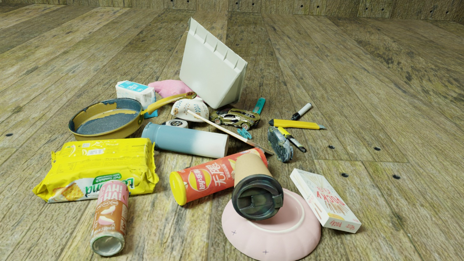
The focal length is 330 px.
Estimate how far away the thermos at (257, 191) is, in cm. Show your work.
Opposite edges: (252, 153), (252, 220)
Real size across the line of sight ~ 12.8 cm
Size in pixels = 220 - 153 = 67 px
Distance = focal length * real size / size in pixels = 330 * 12.8 / 67 = 63.0 cm
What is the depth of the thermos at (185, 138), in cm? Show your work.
Opposite edges: (142, 133), (228, 147)
Real size across the line of sight ~ 22.1 cm
Size in pixels = sqrt((228 - 142)**2 + (147 - 133)**2) = 87 px
Distance = focal length * real size / size in pixels = 330 * 22.1 / 87 = 83.8 cm
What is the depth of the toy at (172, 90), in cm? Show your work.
Opposite edges: (148, 84), (192, 90)
Real size across the line of sight ~ 14.4 cm
Size in pixels = sqrt((192 - 148)**2 + (90 - 84)**2) = 44 px
Distance = focal length * real size / size in pixels = 330 * 14.4 / 44 = 108.0 cm
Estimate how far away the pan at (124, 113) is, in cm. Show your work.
Opposite edges: (69, 128), (196, 94)
Real size across the line of sight ~ 35.7 cm
Size in pixels = sqrt((196 - 69)**2 + (128 - 94)**2) = 131 px
Distance = focal length * real size / size in pixels = 330 * 35.7 / 131 = 89.9 cm
